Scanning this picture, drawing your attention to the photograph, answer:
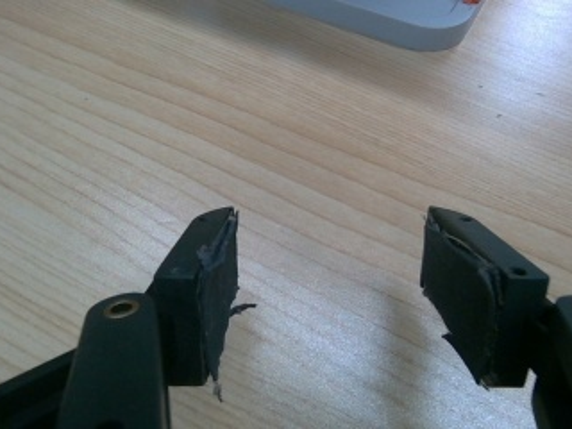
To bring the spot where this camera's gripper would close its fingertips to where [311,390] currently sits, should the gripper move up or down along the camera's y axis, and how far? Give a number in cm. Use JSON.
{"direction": "down", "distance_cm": 4.2}

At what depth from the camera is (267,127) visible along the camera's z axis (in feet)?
0.520

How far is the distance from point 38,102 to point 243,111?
0.089 m

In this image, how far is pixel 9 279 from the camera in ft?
0.411

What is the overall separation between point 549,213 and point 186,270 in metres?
0.129

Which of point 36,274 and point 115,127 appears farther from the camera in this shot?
point 115,127

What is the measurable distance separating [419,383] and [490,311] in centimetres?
4.7

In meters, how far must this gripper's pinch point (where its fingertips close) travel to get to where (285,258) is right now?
0.021

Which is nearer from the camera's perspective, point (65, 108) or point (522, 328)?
point (522, 328)

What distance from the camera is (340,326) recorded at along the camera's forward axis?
11.5 centimetres

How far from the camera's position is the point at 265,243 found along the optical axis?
0.130 meters

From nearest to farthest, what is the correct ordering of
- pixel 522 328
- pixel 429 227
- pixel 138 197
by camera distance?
pixel 522 328 < pixel 429 227 < pixel 138 197

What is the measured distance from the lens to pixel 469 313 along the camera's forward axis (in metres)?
0.076

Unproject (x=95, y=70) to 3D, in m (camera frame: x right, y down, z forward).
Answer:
(-0.087, -0.066, 0.180)

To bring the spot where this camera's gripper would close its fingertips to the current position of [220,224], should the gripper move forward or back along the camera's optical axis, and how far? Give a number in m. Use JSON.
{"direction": "back", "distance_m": 0.023}

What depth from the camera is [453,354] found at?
0.109 metres

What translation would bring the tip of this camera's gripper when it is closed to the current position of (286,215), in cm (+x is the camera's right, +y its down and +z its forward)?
(-1.2, -0.6, 2.4)

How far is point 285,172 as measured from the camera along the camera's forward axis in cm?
14.6

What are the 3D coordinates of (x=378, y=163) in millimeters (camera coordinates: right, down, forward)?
(35, -19, 147)

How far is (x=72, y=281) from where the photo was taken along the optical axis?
124 millimetres

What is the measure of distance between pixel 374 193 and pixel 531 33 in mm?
134

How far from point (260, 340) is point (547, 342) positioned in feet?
0.239

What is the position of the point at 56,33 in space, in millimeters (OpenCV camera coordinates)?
(-114, -91, 196)

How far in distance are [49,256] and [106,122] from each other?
6.1 cm

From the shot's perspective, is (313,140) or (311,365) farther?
(313,140)

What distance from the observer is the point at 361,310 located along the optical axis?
4.62 inches

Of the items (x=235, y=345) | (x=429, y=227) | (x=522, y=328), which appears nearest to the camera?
(x=522, y=328)
